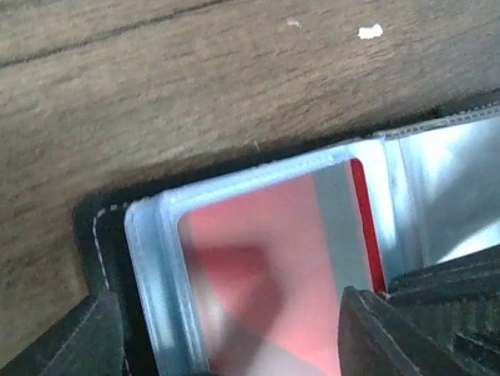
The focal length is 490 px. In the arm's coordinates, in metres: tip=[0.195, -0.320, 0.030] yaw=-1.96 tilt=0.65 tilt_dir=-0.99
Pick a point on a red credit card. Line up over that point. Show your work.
Red credit card: pixel (274, 251)
Going straight down, the gripper lands at: (205, 305)
Error right in the image ≈ 0.017 m
Error up in the image ≈ 0.011 m
Image right, in the arm's axes = (cos(yaw), sin(yaw)) = (cos(-1.96), sin(-1.96)) = (-0.379, -0.925)
Image up, in the arm's axes = (-sin(yaw), cos(yaw)) = (0.925, -0.379)
Move = error right × image right + error up × image up = 0.017 × (-0.379, -0.925) + 0.011 × (0.925, -0.379) = (0.004, -0.020) m
New position = tip + move = (0.195, -0.320) + (0.004, -0.020) = (0.199, -0.340) m
Distance to move = √(0.004² + (-0.020)²) = 0.02040 m
Already lined up (within 0.02 m)? 0.02040 ≥ 0.02, so no
